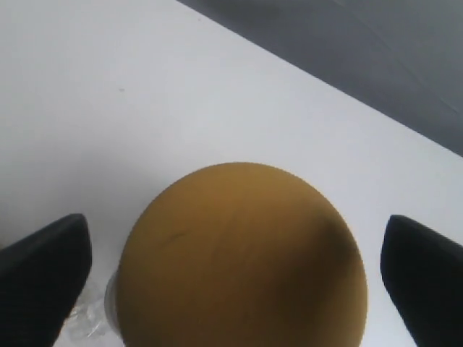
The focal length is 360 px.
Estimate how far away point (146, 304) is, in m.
0.12
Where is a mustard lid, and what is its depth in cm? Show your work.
Location: (243, 260)
Edges: (122, 254), (359, 254)
Span in pixels = 359 − 122 = 237 px
Real span ≈ 9.1 cm
Distance = focal length × real span ÷ span in pixels = 360 × 9.1 ÷ 237 = 13.8 cm
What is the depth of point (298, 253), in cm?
13.5
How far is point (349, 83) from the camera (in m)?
0.50
